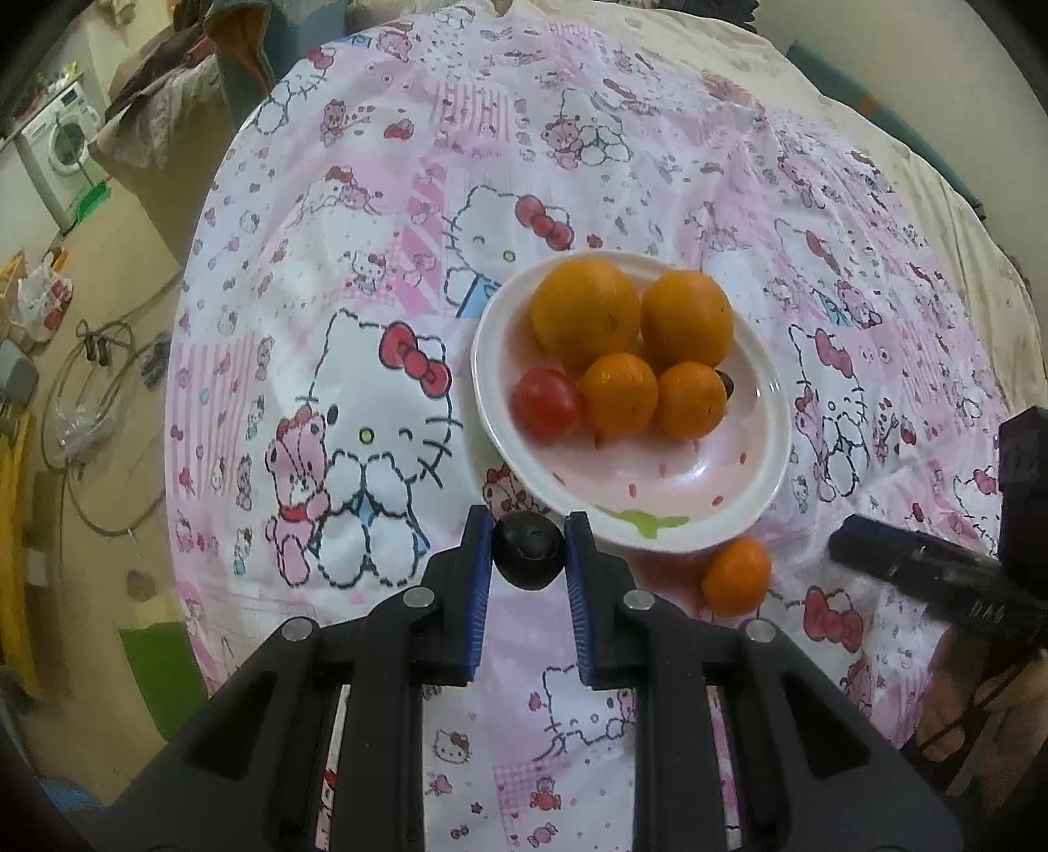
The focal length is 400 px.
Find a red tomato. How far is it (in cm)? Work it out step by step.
Location: (543, 404)
Edge pixels: (524, 374), (566, 433)
Span in the image = √((566 − 524)² + (433 − 374)²) = 72 px
Real span ≈ 3.6 cm
Depth = focal length × real span / span in the image = 400 × 3.6 / 72 = 20.0 cm
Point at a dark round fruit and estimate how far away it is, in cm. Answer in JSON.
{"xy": [525, 539], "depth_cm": 10.5}
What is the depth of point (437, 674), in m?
0.066
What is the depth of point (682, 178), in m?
0.344
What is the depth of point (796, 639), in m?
0.180
